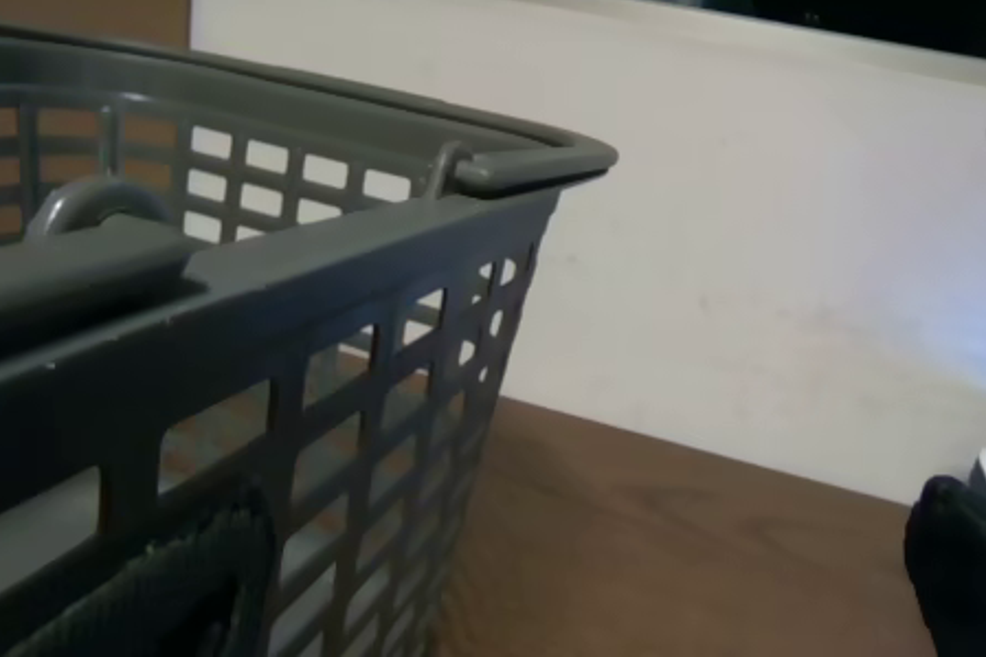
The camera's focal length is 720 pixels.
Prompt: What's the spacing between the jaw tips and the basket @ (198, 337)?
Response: Around 54 millimeters.

